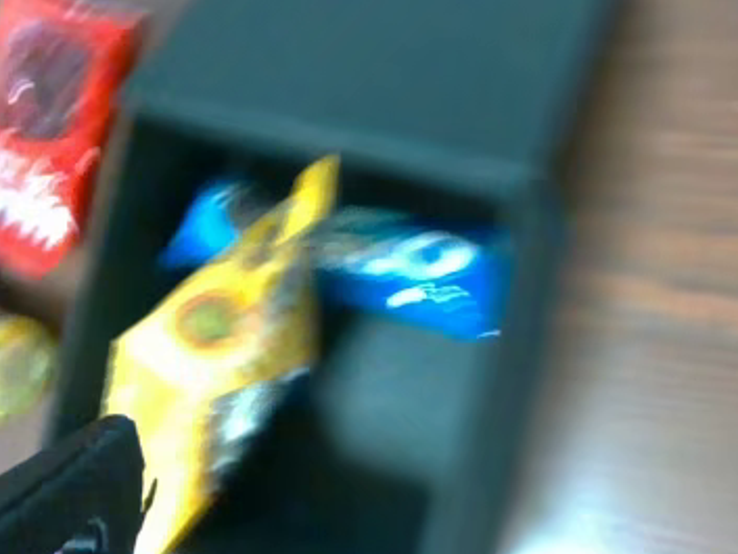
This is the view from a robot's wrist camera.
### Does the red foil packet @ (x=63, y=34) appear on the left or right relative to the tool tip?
left

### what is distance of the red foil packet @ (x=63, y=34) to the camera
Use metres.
0.409 m

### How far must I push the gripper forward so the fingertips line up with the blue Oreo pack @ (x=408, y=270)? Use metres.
0.184 m

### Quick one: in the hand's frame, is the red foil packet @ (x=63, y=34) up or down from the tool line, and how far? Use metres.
0.003 m up

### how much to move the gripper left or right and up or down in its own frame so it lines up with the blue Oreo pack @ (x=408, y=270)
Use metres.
0.013 m left and 0.070 m down

